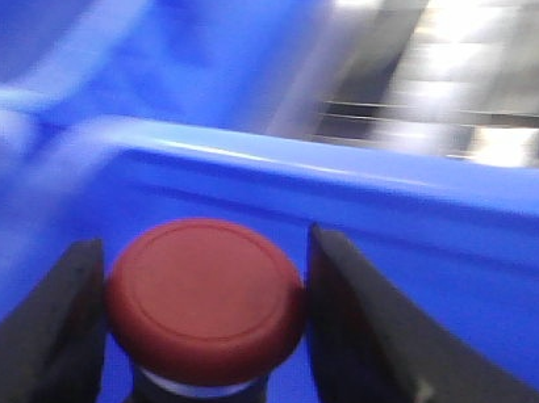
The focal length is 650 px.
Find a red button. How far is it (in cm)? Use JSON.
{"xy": [204, 297], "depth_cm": 10.1}
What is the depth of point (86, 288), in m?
0.097
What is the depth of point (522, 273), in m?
0.196
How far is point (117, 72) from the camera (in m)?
0.371
